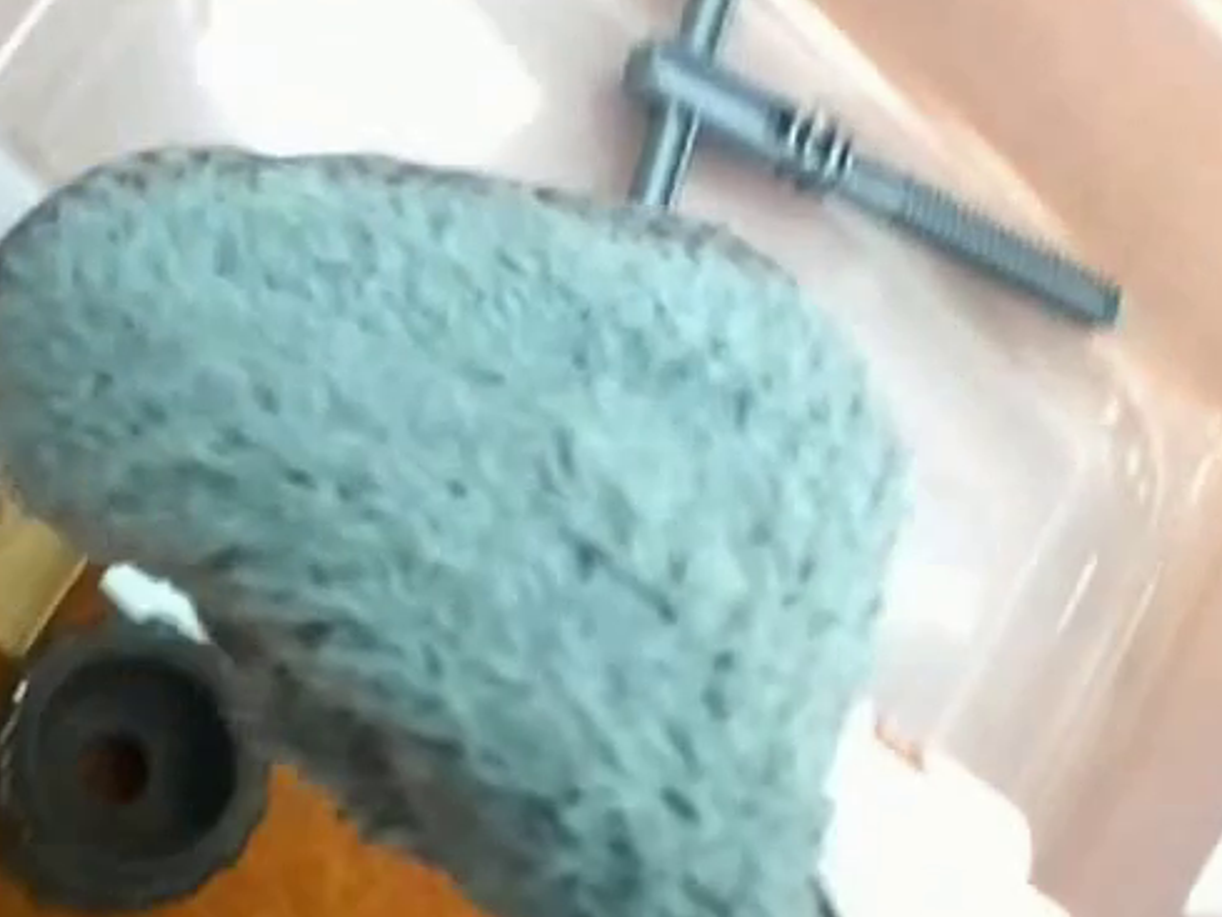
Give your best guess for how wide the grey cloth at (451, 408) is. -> Around 72 mm across.
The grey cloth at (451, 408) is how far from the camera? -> It's roughly 136 mm from the lens.
